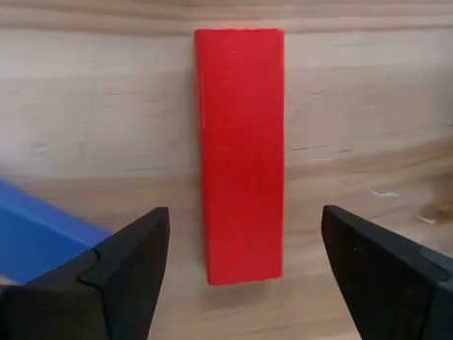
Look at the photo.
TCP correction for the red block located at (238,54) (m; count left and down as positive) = [+0.005, -0.053]
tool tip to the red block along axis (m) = 0.013
